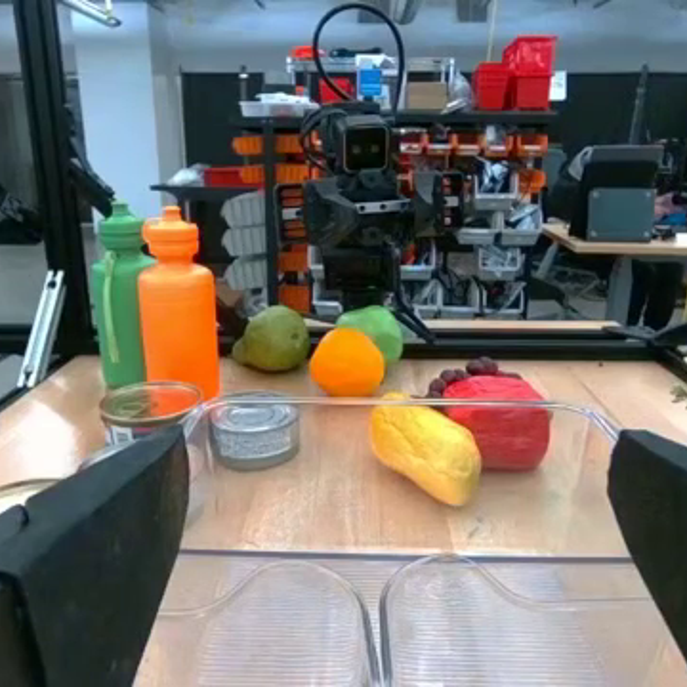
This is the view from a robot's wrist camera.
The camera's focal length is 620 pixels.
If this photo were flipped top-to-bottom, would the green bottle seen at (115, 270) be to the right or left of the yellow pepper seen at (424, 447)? Left.
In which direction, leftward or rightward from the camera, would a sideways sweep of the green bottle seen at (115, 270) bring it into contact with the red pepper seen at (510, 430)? Rightward.
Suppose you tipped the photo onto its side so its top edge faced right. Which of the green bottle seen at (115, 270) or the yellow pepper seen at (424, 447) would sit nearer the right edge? The green bottle.
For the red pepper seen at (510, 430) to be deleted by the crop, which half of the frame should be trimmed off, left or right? Right.
